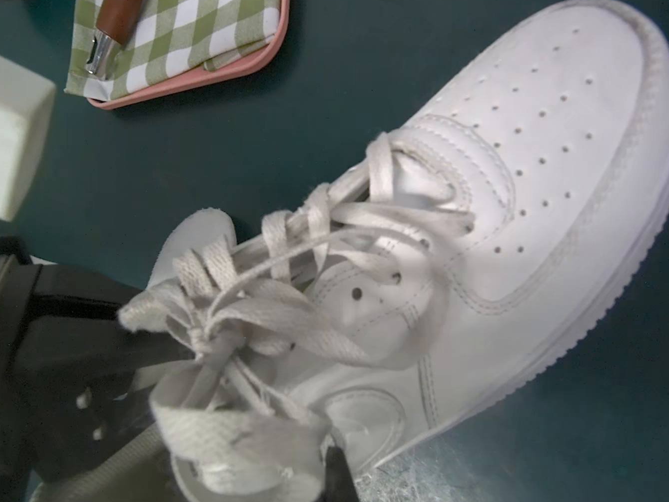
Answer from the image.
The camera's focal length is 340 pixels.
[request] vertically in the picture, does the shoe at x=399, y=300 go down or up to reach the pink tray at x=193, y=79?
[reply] up
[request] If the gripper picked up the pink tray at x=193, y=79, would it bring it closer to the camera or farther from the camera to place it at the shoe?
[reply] closer
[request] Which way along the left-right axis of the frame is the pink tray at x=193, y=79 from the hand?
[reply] left
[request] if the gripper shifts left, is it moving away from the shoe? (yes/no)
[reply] yes
